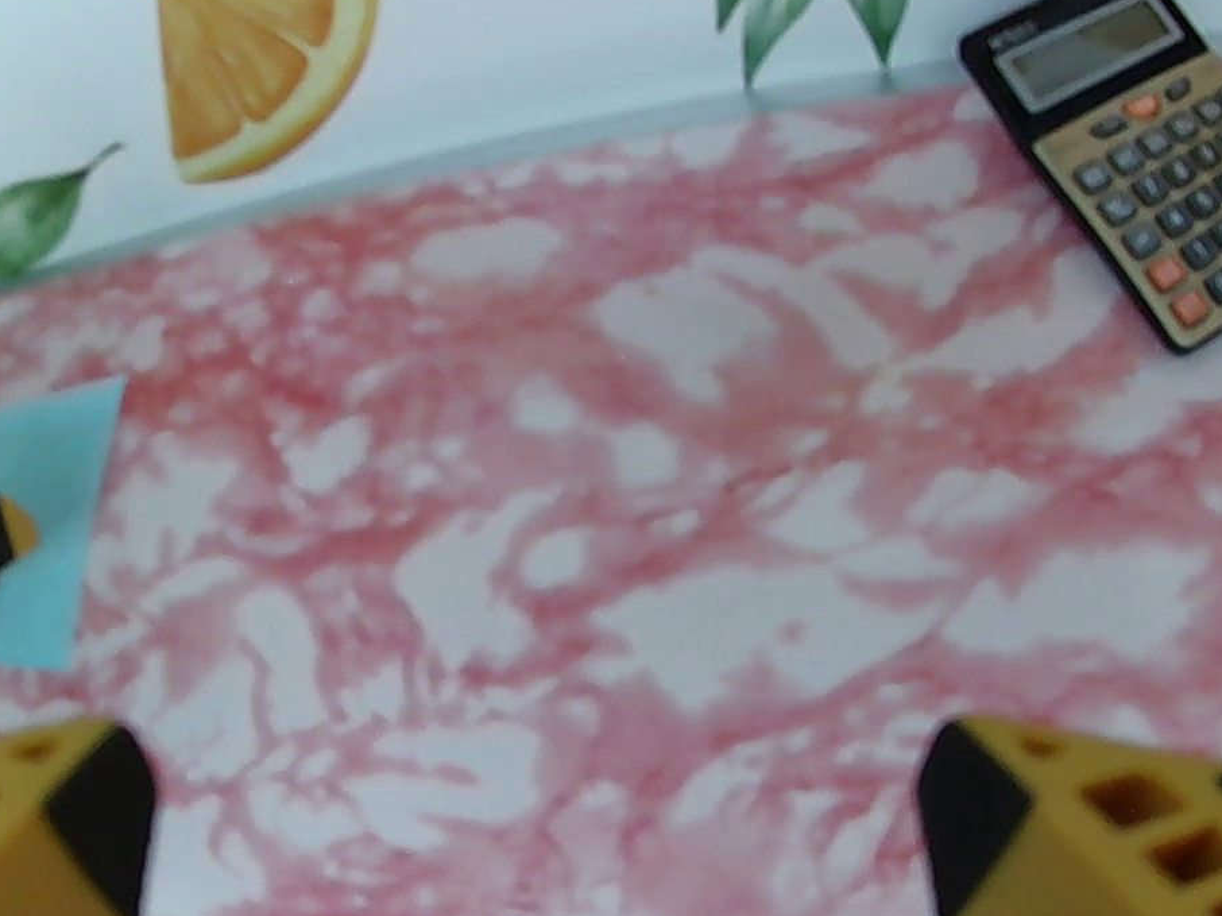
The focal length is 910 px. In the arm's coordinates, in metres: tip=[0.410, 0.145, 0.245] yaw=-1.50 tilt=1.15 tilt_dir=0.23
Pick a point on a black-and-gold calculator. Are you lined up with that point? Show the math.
Black-and-gold calculator: pixel (1161, 151)
Going straight down, the gripper lands at: (784, 881)
Error right in the image ≈ 0.232 m
Error up in the image ≈ 0.258 m
Image right, in the arm's axes = (cos(yaw), sin(yaw)) = (cos(-1.50), sin(-1.50)) = (0.071, -0.997)
Image up, in the arm's axes = (-sin(yaw), cos(yaw)) = (0.997, 0.071)
Move = error right · image right + error up · image up = 0.232 · (0.071, -0.997) + 0.258 · (0.997, 0.071) = (0.274, -0.213) m
Goal = tip + move = (0.410, 0.145) + (0.274, -0.213) = (0.684, -0.068) m
Distance to move = √(0.274² + (-0.213)²) = 0.347 m
Lined up (within 0.02 m)? 0.347 ≥ 0.02, so no
